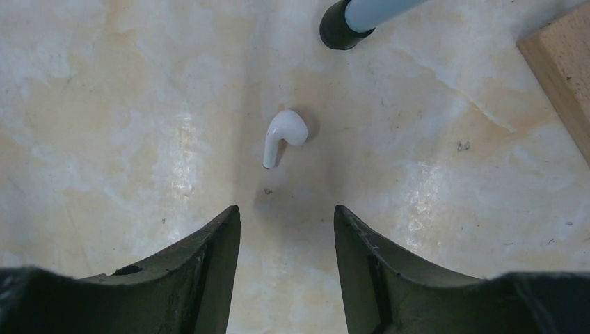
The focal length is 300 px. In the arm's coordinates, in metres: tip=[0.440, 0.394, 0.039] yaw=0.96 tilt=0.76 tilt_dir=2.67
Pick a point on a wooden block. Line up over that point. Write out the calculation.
Wooden block: at (556, 49)
Where the gripper would land: (290, 204)
Error right in the picture ≈ 0.113 m
Error up in the picture ≈ 0.073 m
Picture right, in the arm's axes = (cos(yaw), sin(yaw)) = (cos(0.96), sin(0.96)) = (0.574, 0.819)
Picture up, in the arm's axes = (-sin(yaw), cos(yaw)) = (-0.819, 0.574)
Move = error right * picture right + error up * picture up = 0.113 * (0.574, 0.819) + 0.073 * (-0.819, 0.574) = (0.005, 0.134) m
Target = tip + move = (0.440, 0.394) + (0.005, 0.134) = (0.445, 0.528) m
Distance to move = sqrt(0.005^2 + 0.134^2) = 0.134 m
Already lined up (within 0.02 m)? 0.134 >= 0.02, so no
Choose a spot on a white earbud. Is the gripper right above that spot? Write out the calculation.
White earbud: at (287, 128)
Where the gripper would land: (290, 204)
Error right in the picture ≈ -0.001 m
Error up in the picture ≈ 0.040 m
Picture right, in the arm's axes = (cos(yaw), sin(yaw)) = (cos(0.96), sin(0.96)) = (0.574, 0.819)
Picture up, in the arm's axes = (-sin(yaw), cos(yaw)) = (-0.819, 0.574)
Move = error right * picture right + error up * picture up = -0.001 * (0.574, 0.819) + 0.040 * (-0.819, 0.574) = (-0.033, 0.022) m
Target = tip + move = (0.440, 0.394) + (-0.033, 0.022) = (0.407, 0.416) m
Distance to move = sqrt((-0.033)^2 + 0.022^2) = 0.040 m
Lined up (within 0.02 m)? 0.040 >= 0.02, so no
